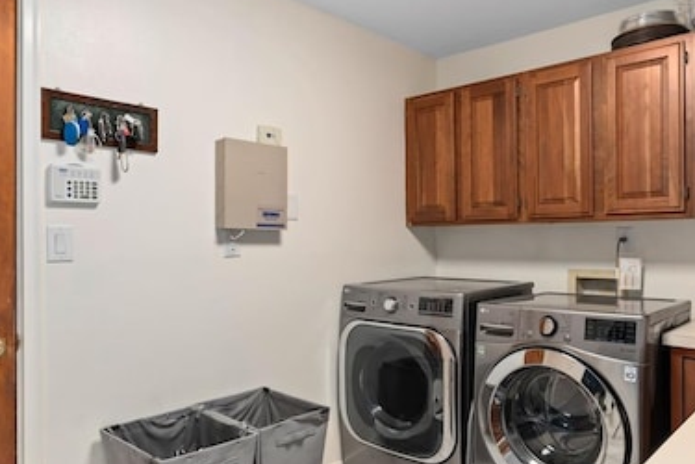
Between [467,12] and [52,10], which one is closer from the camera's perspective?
[52,10]

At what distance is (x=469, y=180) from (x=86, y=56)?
5.84 feet

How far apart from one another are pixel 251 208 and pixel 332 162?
1.99 ft

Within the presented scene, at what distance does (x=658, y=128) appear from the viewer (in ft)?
7.17

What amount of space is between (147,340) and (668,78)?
2.27m

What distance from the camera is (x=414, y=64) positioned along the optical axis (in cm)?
330

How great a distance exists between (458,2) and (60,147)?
1.81 metres

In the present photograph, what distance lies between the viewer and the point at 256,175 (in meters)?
2.39

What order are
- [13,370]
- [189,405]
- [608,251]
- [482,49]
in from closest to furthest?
[13,370]
[189,405]
[608,251]
[482,49]

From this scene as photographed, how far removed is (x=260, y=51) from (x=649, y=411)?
6.98 ft

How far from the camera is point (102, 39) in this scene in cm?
205

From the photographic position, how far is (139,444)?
79.6 inches

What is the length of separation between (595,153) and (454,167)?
2.50 feet

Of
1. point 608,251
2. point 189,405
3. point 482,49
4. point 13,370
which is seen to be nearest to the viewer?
point 13,370

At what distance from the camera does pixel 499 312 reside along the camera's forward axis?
218 centimetres

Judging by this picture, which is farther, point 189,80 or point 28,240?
point 189,80

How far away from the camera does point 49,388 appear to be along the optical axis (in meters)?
1.87

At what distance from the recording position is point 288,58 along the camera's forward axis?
2628mm

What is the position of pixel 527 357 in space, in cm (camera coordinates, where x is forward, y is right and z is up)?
(206, 70, -48)

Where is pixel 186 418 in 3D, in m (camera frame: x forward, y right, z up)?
(2.15, -0.61, -0.72)

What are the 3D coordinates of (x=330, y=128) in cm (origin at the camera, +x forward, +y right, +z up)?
(280, -7, 51)

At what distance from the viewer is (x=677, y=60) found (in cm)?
213

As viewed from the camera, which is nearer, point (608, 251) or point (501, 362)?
point (501, 362)
